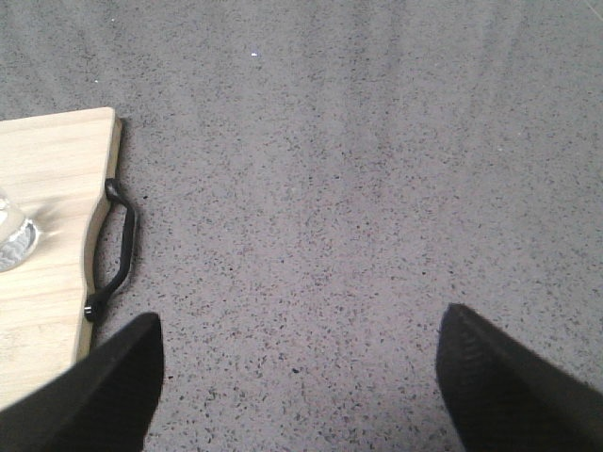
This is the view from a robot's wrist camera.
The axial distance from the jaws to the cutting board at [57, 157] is 258 millimetres.
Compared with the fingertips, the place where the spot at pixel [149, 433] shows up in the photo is lower.
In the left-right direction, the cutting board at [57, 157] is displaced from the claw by 189 millimetres left.
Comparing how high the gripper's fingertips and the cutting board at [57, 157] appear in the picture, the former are lower.
